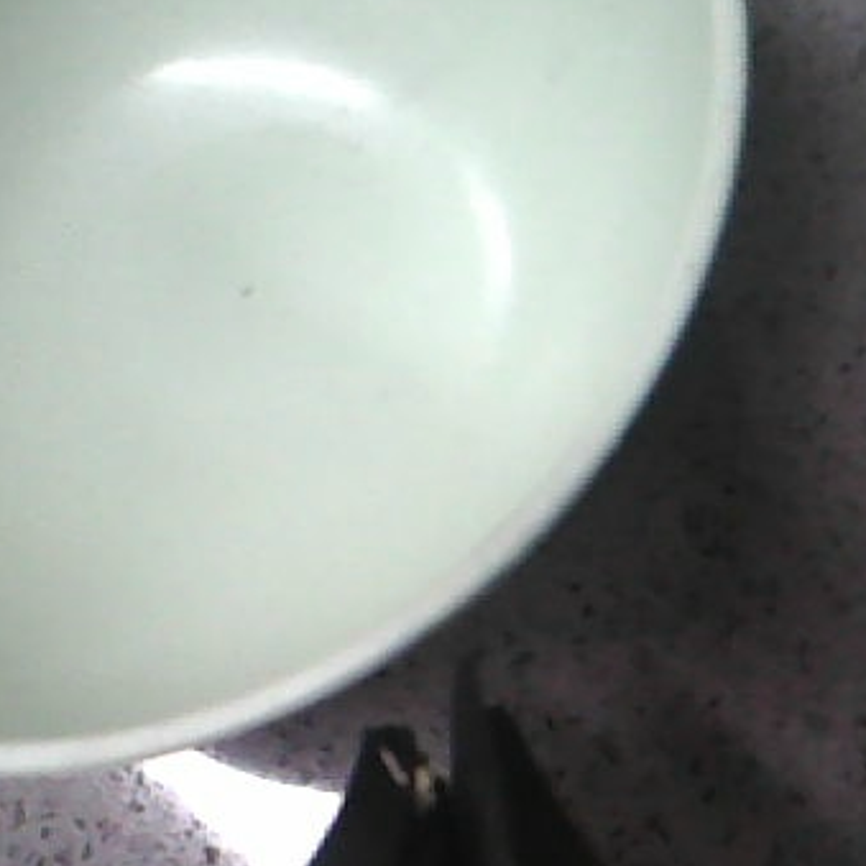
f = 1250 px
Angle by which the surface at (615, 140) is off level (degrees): 62°
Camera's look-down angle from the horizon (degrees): 68°
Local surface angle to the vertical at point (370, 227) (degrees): 86°
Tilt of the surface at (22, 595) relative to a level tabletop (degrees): 52°
